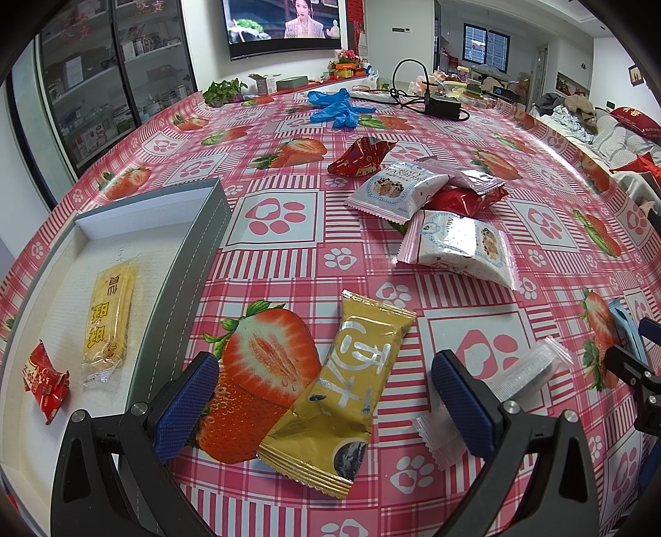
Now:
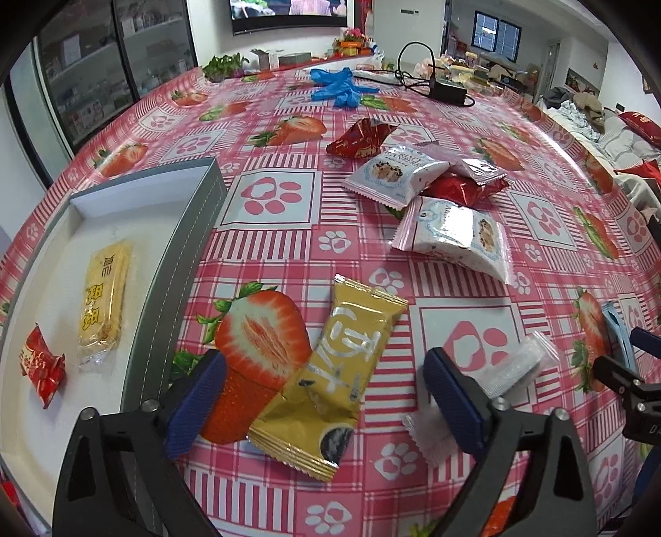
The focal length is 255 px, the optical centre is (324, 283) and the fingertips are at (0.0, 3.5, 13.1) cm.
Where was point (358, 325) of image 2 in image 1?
[367, 338]
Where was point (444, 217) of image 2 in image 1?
[447, 229]
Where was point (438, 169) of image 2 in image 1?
[438, 182]
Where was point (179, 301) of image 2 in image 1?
[185, 320]
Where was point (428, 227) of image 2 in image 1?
[432, 239]
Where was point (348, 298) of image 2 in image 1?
[356, 312]
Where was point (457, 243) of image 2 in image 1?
[461, 253]
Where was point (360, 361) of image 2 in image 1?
[371, 374]
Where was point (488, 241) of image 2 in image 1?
[491, 249]
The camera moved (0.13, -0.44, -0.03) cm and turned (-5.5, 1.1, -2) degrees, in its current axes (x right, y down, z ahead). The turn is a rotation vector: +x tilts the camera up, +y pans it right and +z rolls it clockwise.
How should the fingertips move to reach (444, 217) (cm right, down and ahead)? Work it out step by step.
In image 1: (447, 229)
Lens distortion: too large to triangulate
Depth by eye: about 14.0 cm
Right of the camera: about 7.3 cm
Down from the camera: about -4.0 cm
From the fingertips = (right, down, depth) - fingertips = (7.3, -4.0, 14.0) - (0.0, 3.5, 13.1) = (7.3, -7.5, 0.9) cm
Would closing now pinch that exact spot? no
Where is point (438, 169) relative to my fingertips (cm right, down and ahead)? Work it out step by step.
In image 1: (438, 182)
Lens distortion: too large to triangulate
Depth by eye: about 16.4 cm
Right of the camera: about 8.6 cm
Down from the camera: about -8.6 cm
From the fingertips = (right, down, depth) - fingertips = (8.6, -8.6, 16.4) - (0.0, 3.5, 13.1) = (8.6, -12.1, 3.3) cm
Would closing now pinch that exact spot? no
